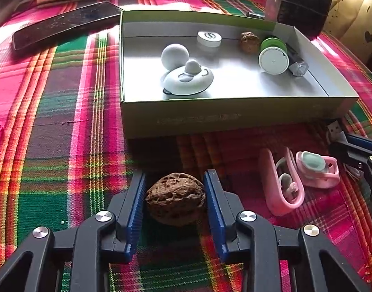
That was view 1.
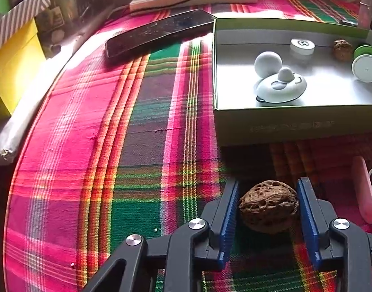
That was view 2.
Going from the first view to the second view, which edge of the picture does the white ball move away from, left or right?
Left
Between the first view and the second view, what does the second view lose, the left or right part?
Right
